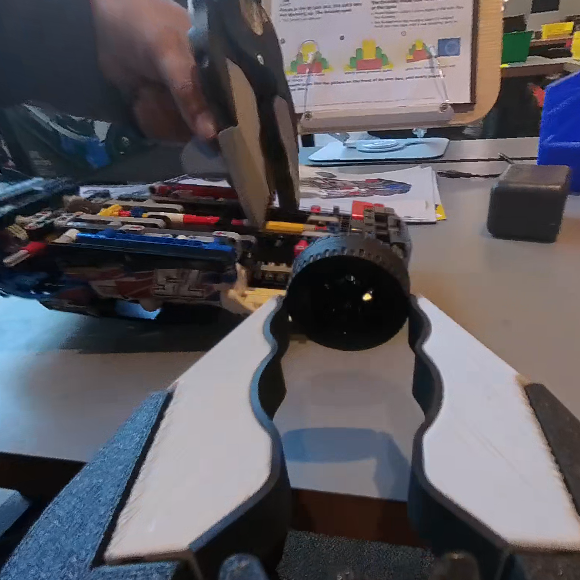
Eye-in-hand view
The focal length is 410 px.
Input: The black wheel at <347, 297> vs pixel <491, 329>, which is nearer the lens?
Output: the black wheel at <347, 297>
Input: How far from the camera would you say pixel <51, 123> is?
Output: 72 cm
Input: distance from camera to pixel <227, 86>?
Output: 27 cm
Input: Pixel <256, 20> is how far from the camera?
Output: 31 cm
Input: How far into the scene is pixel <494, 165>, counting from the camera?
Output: 58 cm
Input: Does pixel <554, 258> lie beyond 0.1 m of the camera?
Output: yes
